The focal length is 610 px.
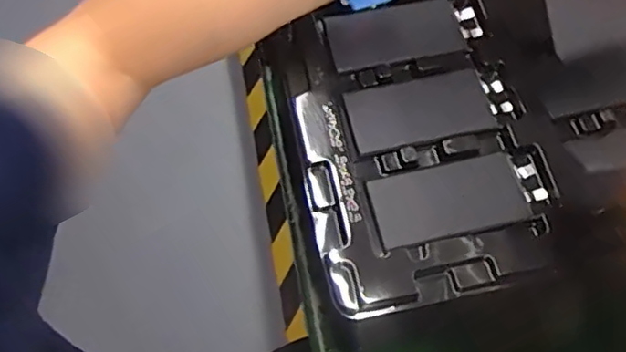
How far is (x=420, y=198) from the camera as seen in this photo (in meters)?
0.35

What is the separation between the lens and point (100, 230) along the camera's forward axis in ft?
2.71

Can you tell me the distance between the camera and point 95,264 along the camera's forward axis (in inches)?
32.90

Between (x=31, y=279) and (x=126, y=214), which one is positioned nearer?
(x=31, y=279)

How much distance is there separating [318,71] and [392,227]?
108mm

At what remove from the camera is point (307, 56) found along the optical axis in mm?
381

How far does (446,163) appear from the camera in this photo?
35.3 cm

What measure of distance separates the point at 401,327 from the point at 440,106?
0.16m

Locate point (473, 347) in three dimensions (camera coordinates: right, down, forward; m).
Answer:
(0.109, 0.117, 0.419)

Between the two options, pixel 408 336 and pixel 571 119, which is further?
pixel 408 336

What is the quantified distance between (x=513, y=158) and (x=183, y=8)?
0.21 metres

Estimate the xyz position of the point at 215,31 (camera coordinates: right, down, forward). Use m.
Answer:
(-0.056, -0.084, 0.356)

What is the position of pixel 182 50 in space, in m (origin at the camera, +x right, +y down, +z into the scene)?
(-0.077, -0.074, 0.362)

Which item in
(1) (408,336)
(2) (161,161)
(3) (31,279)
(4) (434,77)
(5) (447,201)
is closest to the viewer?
(3) (31,279)

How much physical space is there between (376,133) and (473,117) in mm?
59

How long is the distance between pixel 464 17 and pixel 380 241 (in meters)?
0.17

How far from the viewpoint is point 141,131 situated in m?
0.79

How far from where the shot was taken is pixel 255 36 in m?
0.37

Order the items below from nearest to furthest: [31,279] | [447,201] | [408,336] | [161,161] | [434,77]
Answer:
[31,279], [447,201], [434,77], [408,336], [161,161]

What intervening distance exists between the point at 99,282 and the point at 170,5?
1.951 ft

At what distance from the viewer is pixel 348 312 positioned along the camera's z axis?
323 mm

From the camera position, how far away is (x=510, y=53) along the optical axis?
15.19 inches
